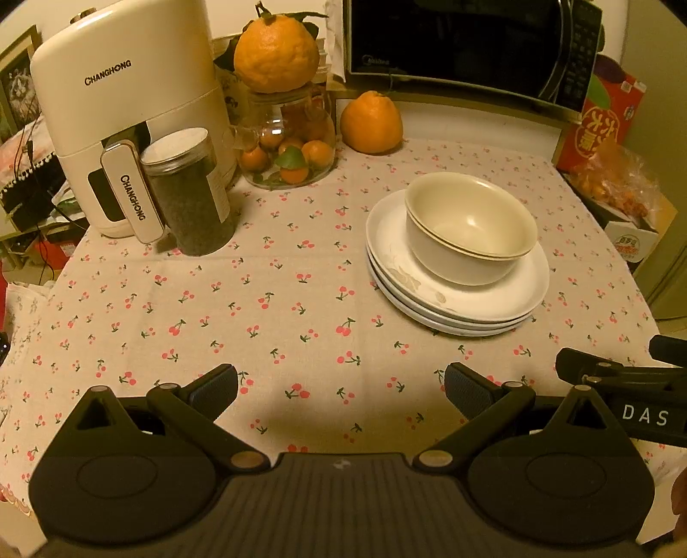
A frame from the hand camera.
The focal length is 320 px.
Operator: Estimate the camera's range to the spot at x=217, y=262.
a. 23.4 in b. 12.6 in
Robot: b.
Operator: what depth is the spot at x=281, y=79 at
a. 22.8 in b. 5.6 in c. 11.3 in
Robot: c.
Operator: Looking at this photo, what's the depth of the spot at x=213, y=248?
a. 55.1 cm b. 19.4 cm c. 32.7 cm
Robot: c.
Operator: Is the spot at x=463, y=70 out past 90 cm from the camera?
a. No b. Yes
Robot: a.
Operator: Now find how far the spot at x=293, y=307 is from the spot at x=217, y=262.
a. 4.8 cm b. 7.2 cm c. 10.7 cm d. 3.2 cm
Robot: c.
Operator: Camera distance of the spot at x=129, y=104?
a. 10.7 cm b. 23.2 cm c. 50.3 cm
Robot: b.
